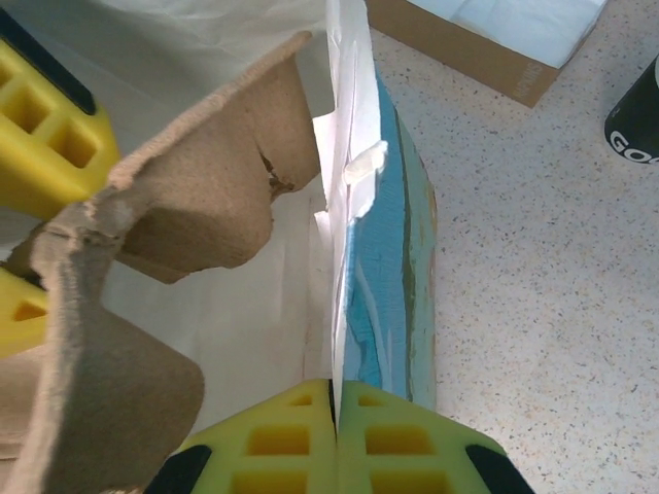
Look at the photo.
> Which one is closer to the lens, point (510, 60) or point (269, 180), in this image?
Point (269, 180).
> depth from camera for point (62, 358)
6.4 cm.
> Between point (339, 386) and point (205, 200), what's closest to the camera?
Point (339, 386).
